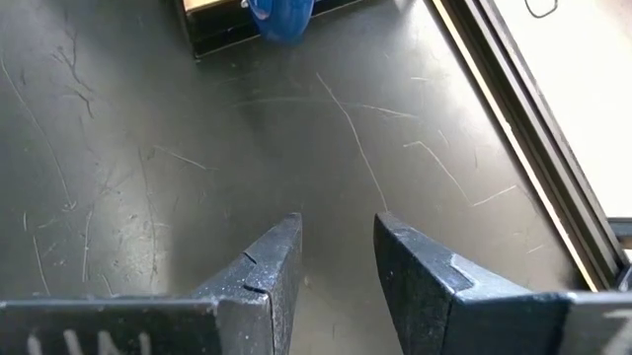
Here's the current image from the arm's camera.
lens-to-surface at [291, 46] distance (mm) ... 225
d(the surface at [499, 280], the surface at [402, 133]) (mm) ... 179
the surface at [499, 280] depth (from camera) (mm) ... 65
